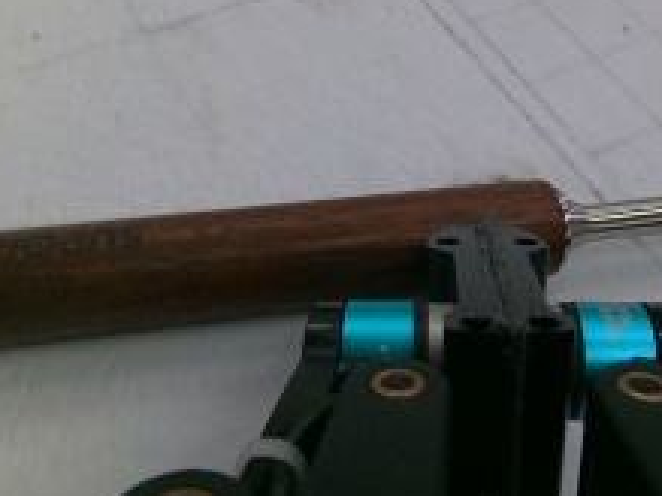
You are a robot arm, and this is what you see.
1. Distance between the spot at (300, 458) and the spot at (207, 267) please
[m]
About 0.051 m.
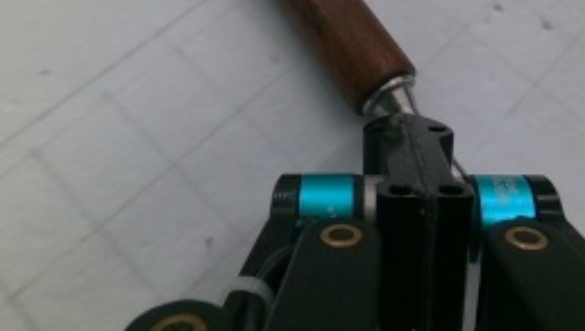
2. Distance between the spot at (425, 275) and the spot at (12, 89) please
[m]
About 0.105 m.
